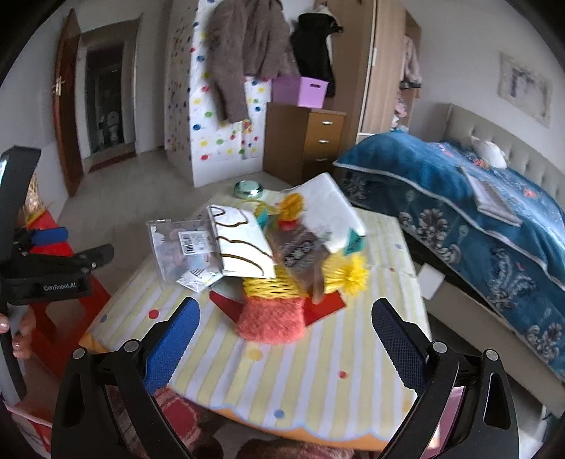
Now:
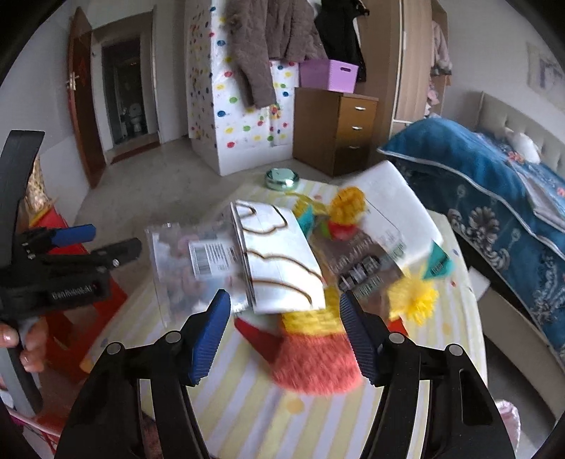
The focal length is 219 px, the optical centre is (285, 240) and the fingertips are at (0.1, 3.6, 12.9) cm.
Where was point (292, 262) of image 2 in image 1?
[250, 246]
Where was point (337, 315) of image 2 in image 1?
[284, 285]
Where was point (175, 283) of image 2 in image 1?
[169, 259]
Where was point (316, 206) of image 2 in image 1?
[270, 209]
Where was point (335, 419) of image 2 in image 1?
[288, 364]
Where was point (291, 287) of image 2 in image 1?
[249, 261]
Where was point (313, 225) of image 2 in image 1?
[267, 222]
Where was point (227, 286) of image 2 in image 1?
[204, 261]
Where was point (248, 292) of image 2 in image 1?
[219, 265]
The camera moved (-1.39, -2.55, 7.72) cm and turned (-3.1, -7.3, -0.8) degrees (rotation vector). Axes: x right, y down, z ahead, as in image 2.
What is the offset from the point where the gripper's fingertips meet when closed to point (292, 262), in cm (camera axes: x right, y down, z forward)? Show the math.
In image 1: (250, 246)
Lens distortion: small
With the camera's turn undone = (250, 246) rotated by (3.1, 7.3, 0.8) degrees = (278, 234)
Shift in y = 234 - 262 = -28 px
Pixels from centre = 234 - 240 = -6 px
Depth = (focal length × move down - pixels from centre × move ahead) / shift = (219 × (-2.55) - (-6) × 7.72) / (-28) = (-558.45 - (-46.32)) / (-28) = -512.13 / (-28) = 18.3 cm
Right of the camera = (x - centre x) × depth / focal length = (292 - 285) × 18.3 / 219 = 0.6 cm
Down from the camera = (y - centre y) × depth / focal length = (262 - 240) × 18.3 / 219 = 1.8 cm
Offset = (right, down, depth) - fingertips = (0.6, 1.8, 18.3) - (0.1, 3.6, 12.9) = (0.5, -1.8, 5.4) cm
Is that point where the fingertips would close? no
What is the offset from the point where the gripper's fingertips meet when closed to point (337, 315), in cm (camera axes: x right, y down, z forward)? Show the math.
In image 1: (284, 285)
Lens distortion: too large to triangulate
Depth ≈ 17.3 cm
Right of the camera ≈ 4.3 cm
Down from the camera ≈ 6.4 cm
Offset = (right, down, depth) - fingertips = (4.3, 6.4, 17.3) - (0.1, 3.6, 12.9) = (4.2, 2.8, 4.4) cm
Is that point where the fingertips would close? no
